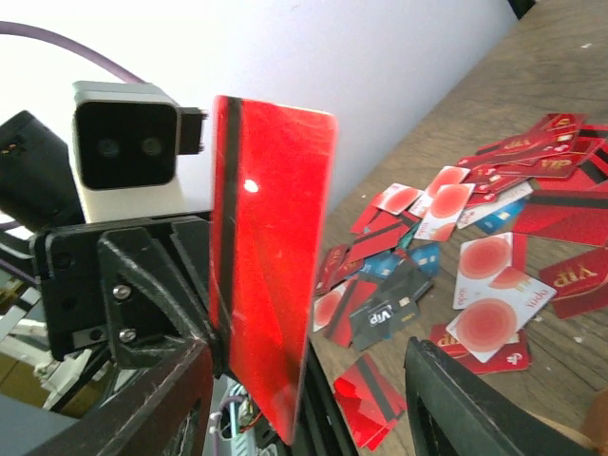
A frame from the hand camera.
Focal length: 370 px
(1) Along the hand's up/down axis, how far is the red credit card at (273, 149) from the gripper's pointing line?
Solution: The end-effector-frame vertical offset from the gripper line to the red credit card at (273, 149) comes out to 5.2 cm up.
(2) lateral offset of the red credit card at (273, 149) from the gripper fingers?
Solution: Compared with the fingertips, the red credit card at (273, 149) sits off to the side by 0.8 cm left.
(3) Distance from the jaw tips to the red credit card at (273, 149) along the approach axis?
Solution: The fingertips would draw even with the red credit card at (273, 149) after a forward move of 1.3 cm.
